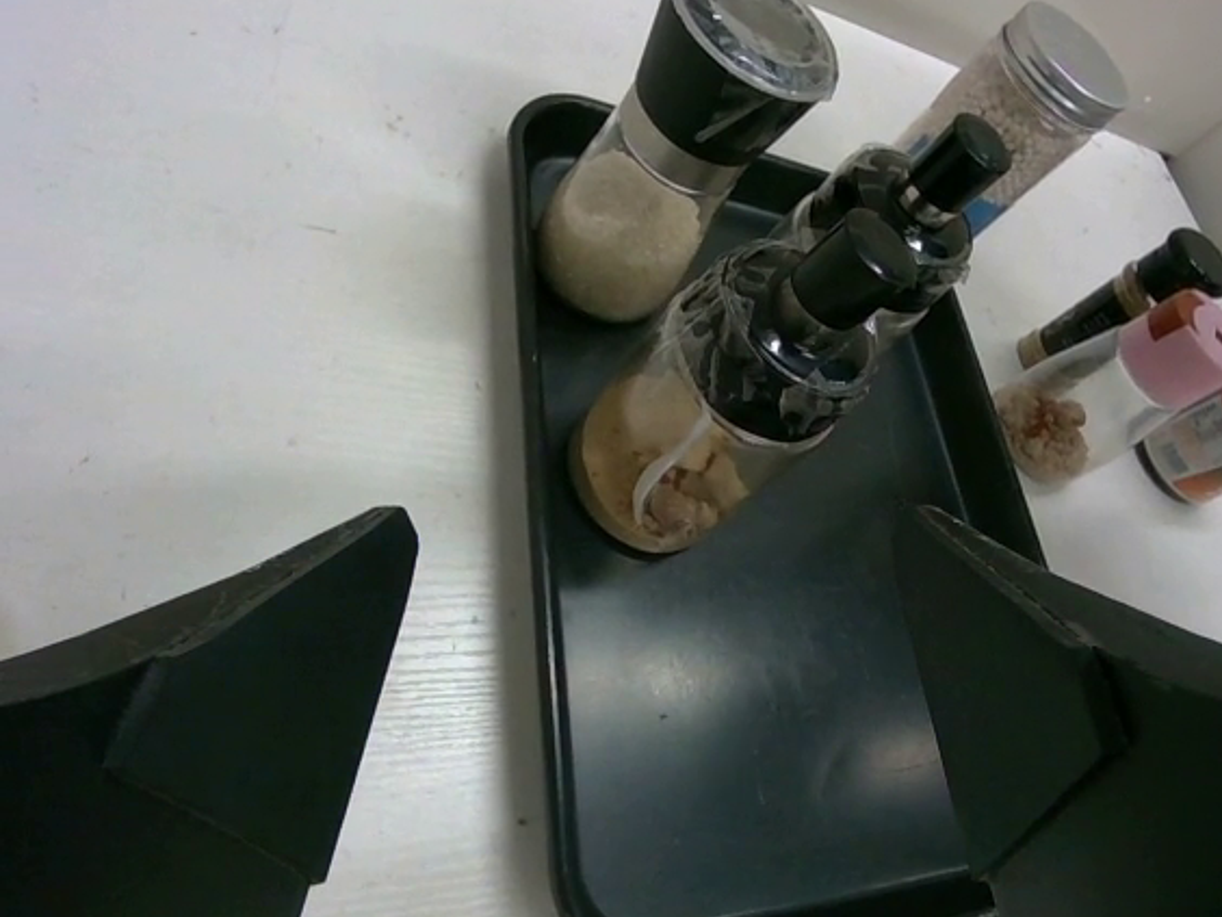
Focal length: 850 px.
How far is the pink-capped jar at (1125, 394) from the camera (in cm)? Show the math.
Physical size ≈ 5.1 cm
Endpoints: (1098, 339), (1145, 434)
Size in the image = √((1145 - 1098)² + (434 - 339)²) = 106 px
Depth = focal length · physical size / size in the image = 850 · 5.1 / 106 = 40.9 cm
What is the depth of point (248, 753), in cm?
9.4
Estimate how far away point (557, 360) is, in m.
0.333
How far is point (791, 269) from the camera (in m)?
0.239
